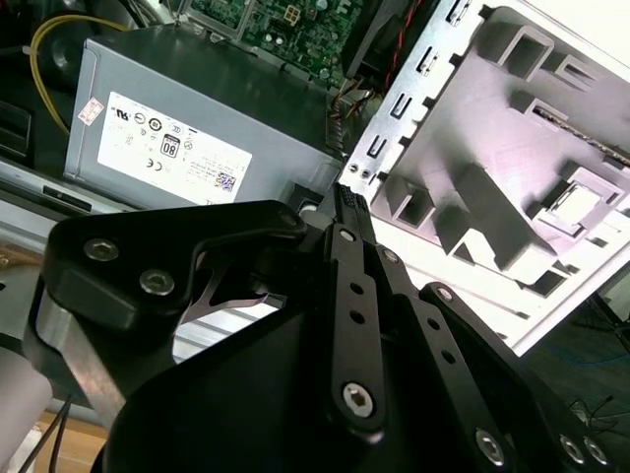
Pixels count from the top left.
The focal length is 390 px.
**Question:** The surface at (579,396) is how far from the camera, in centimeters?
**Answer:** 184.6 centimeters.

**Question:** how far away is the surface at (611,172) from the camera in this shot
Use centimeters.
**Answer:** 36.5 centimeters.

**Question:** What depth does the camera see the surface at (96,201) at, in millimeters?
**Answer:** 218 millimeters.

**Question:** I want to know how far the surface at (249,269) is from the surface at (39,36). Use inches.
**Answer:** 10.1 inches.

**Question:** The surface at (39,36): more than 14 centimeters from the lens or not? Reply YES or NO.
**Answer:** YES.

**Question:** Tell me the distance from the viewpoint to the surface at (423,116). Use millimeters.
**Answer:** 351 millimeters.

